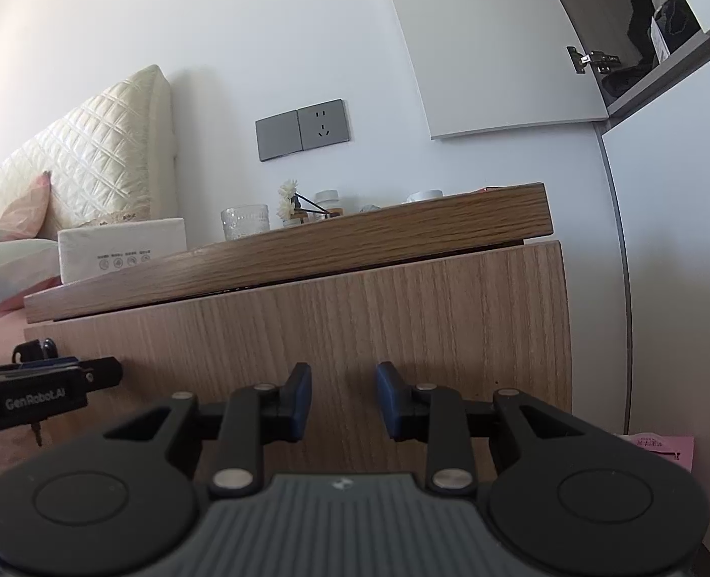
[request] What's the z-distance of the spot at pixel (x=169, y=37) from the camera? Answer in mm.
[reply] About 665 mm.
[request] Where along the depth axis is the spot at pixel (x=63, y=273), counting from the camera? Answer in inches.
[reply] About 10.5 in.
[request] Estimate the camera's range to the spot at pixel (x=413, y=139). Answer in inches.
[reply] About 24.0 in.
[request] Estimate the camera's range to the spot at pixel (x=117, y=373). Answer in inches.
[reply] About 7.6 in.
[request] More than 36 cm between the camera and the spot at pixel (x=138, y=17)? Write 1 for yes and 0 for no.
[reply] 1
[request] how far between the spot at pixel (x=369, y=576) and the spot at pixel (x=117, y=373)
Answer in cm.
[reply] About 21.4 cm.
